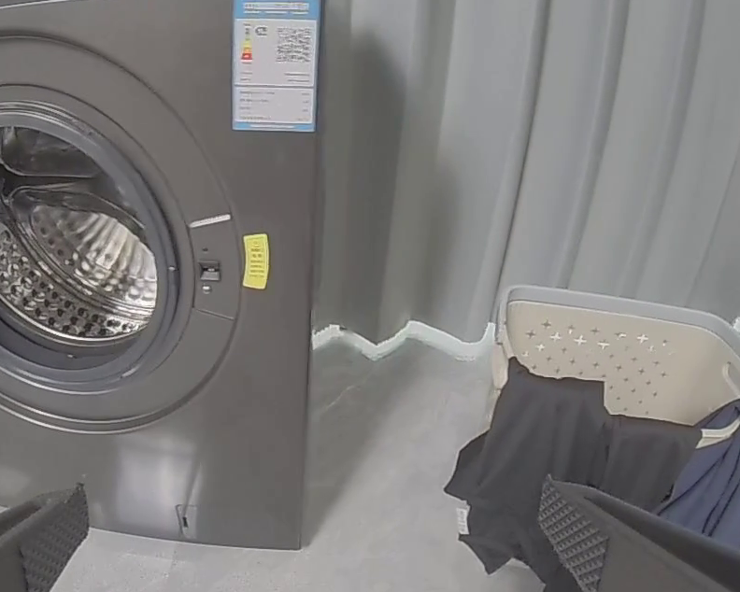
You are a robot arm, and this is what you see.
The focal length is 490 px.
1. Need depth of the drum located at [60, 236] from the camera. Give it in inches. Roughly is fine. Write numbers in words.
twenty-seven inches
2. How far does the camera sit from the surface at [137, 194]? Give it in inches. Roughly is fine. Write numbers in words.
sixteen inches
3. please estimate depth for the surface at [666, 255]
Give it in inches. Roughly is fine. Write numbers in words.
forty-seven inches
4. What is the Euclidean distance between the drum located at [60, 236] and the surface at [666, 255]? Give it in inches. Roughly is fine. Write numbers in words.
fifty-four inches
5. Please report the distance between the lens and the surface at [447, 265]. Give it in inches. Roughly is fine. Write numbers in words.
forty-six inches
